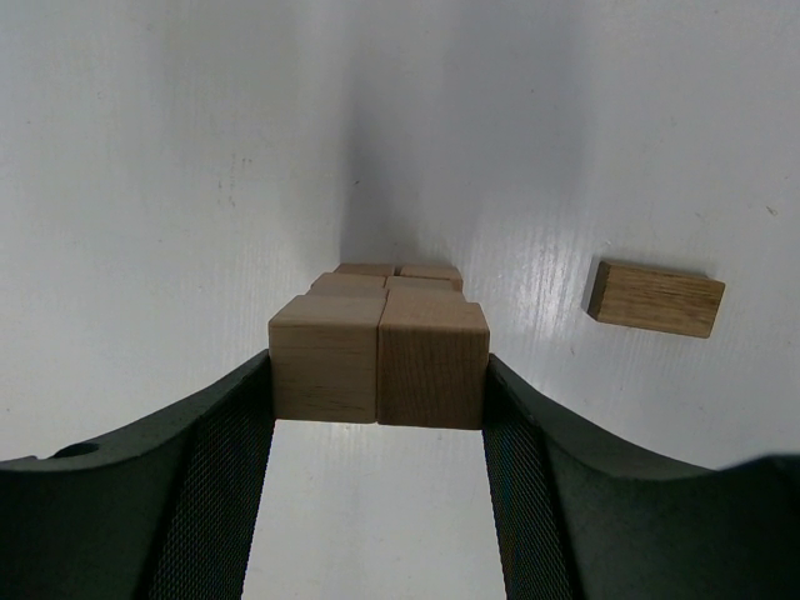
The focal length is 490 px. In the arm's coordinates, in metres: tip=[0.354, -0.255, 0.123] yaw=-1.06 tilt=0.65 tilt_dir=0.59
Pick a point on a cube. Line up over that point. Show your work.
Cube: at (431, 340)
Going straight down, the gripper lands at: (378, 361)
Error right in the picture ≈ 0.016 m
Error up in the picture ≈ 0.012 m
Picture right, in the arm's axes = (cos(yaw), sin(yaw)) = (cos(-1.06), sin(-1.06)) = (0.489, -0.872)
Picture up, in the arm's axes = (-sin(yaw), cos(yaw)) = (0.872, 0.489)
Move = error right × picture right + error up × picture up = 0.016 × (0.489, -0.872) + 0.012 × (0.872, 0.489) = (0.018, -0.008) m
Goal = tip + move = (0.354, -0.255) + (0.018, -0.008) = (0.372, -0.263) m
Length of the move = √(0.018² + (-0.008)²) = 0.01970 m
Already lined up (within 0.02 m)? 0.01970 < 0.02, so yes
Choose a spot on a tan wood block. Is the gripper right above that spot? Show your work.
Tan wood block: at (631, 296)
Going straight down, the gripper lands at: (378, 361)
Error right in the picture ≈ 0.115 m
Error up in the picture ≈ 0.001 m
Picture right, in the arm's axes = (cos(yaw), sin(yaw)) = (cos(-1.06), sin(-1.06)) = (0.489, -0.872)
Picture up, in the arm's axes = (-sin(yaw), cos(yaw)) = (0.872, 0.489)
Move = error right × picture right + error up × picture up = 0.115 × (0.489, -0.872) + 0.001 × (0.872, 0.489) = (0.057, -0.100) m
Goal = tip + move = (0.354, -0.255) + (0.057, -0.100) = (0.411, -0.355) m
Length of the move = √(0.057² + (-0.100)²) = 0.115 m
Lined up (within 0.02 m)? 0.115 ≥ 0.02, so no
